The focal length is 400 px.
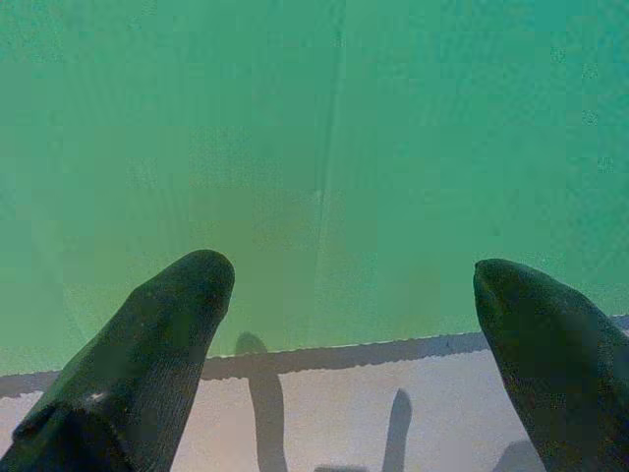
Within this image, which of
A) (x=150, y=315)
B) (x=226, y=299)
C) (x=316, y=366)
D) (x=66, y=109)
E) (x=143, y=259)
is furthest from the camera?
(x=316, y=366)

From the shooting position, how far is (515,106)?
13.9 cm

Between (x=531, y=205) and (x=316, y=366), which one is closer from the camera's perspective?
(x=531, y=205)

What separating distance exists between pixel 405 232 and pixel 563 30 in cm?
8.3

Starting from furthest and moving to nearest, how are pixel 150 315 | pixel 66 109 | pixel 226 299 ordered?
1. pixel 66 109
2. pixel 226 299
3. pixel 150 315

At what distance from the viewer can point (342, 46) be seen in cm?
12.1

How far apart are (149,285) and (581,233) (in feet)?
0.556

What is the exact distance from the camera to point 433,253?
166 mm

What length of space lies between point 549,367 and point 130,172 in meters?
0.129

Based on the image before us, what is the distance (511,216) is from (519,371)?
9.5cm

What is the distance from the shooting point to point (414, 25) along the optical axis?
121mm

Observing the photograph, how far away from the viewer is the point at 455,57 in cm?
12.8

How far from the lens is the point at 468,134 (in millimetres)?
143

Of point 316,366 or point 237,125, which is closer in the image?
point 237,125

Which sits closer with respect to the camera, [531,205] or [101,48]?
[101,48]

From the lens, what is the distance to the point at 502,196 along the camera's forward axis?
0.156 meters

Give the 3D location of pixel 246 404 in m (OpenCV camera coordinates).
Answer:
(-0.038, 0.090, 0.214)

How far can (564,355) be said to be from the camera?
6.9 cm

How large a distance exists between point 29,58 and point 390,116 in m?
0.108

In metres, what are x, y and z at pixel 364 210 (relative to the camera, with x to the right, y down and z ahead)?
(0.018, -0.009, 0.153)

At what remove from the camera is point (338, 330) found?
189 mm

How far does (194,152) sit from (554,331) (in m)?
0.113

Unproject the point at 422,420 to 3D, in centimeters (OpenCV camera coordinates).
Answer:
(6.9, 12.2, 26.5)
